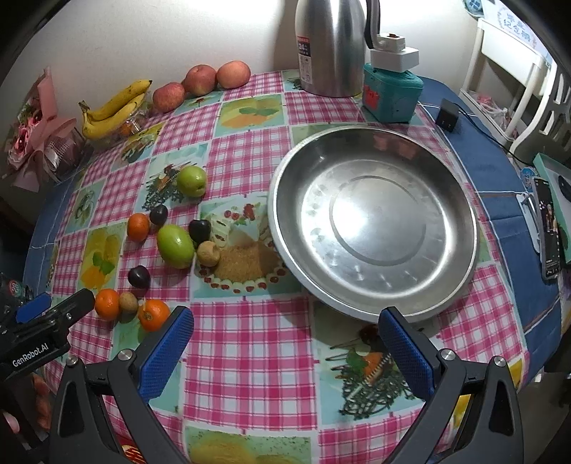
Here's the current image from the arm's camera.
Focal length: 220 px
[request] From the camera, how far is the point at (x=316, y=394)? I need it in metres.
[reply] The camera is 0.152 metres from the point at (x=316, y=394).
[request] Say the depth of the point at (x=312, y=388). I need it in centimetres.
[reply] The camera is 15.5 centimetres from the point at (x=312, y=388).
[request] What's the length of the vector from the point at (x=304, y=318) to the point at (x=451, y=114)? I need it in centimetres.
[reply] Around 40.7 centimetres.
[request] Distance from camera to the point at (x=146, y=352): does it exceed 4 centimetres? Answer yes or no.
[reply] Yes.
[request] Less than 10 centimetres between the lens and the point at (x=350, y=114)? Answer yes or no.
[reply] No.
